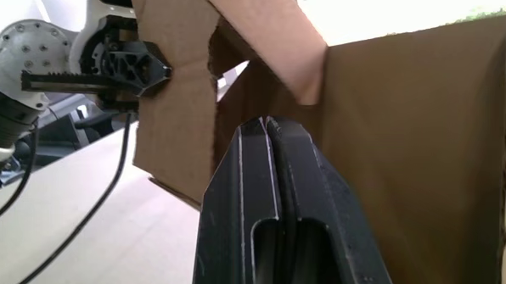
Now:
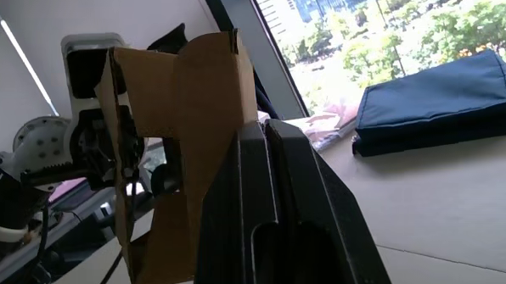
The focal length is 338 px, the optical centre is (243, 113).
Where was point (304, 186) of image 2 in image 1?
on the gripper
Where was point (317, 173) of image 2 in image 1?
on the gripper
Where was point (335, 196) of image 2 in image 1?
on the gripper
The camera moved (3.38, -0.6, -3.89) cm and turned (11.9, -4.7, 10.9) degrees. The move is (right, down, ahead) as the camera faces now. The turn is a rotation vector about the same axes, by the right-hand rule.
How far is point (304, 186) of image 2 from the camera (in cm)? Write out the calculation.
Same point in image 1: it moves with the camera, so can't triangulate
Estimated depth ~ 6.6 cm
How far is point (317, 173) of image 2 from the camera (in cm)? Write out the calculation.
Same point in image 1: it moves with the camera, so can't triangulate
Estimated depth ~ 7.0 cm
